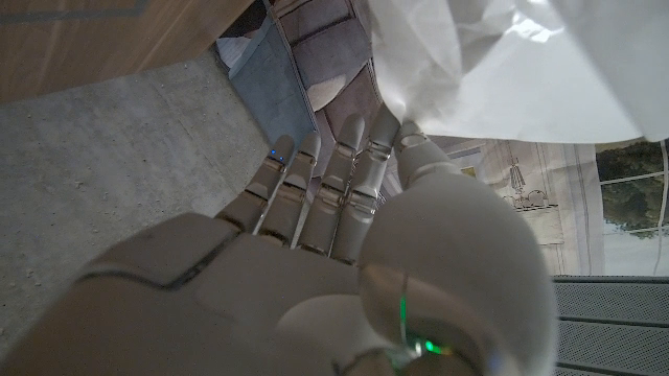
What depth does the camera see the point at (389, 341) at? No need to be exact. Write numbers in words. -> Five centimetres.
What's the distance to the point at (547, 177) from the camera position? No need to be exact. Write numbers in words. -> Forty-seven centimetres.
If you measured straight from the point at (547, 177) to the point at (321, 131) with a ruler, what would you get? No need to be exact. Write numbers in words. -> Fifty-one centimetres.
